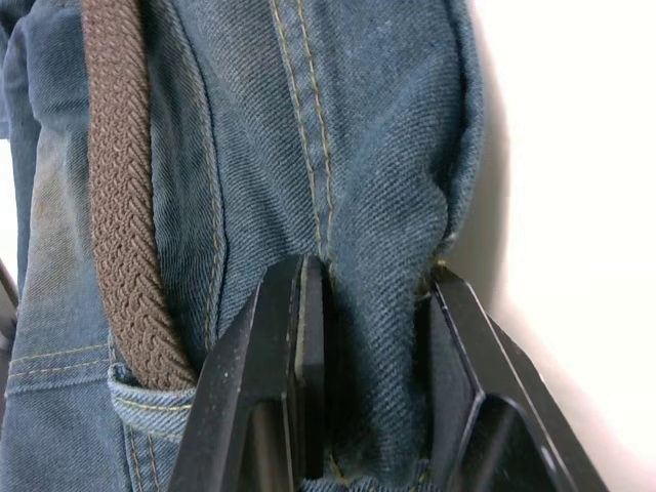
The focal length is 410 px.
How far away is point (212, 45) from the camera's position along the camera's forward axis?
95 mm

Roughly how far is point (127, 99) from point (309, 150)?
47 mm

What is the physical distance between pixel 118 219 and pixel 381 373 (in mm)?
66

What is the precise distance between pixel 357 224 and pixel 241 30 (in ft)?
0.187

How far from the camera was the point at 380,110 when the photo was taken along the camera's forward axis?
0.078 metres

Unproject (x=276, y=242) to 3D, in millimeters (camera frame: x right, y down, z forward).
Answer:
(-11, -1, 94)

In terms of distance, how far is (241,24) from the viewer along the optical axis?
0.305 ft

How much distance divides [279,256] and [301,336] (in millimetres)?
35

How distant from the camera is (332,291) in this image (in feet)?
0.243

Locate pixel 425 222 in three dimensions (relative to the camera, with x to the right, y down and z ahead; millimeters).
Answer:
(17, -4, 67)

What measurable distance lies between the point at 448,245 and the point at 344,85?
1.58 inches

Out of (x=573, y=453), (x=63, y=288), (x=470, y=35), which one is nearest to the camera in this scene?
(x=573, y=453)

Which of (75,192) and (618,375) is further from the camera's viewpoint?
(75,192)

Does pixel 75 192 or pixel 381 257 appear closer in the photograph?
pixel 381 257

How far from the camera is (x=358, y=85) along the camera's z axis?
0.273ft

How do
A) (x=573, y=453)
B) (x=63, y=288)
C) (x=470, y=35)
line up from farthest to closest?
(x=63, y=288)
(x=470, y=35)
(x=573, y=453)

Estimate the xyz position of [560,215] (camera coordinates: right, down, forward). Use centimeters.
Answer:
(5.1, -0.7, 8.5)

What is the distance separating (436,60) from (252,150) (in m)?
0.046

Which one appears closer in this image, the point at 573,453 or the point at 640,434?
the point at 573,453

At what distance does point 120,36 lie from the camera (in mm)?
100

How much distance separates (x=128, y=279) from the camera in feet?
0.283

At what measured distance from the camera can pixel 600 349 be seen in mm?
82

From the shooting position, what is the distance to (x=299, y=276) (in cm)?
7.4
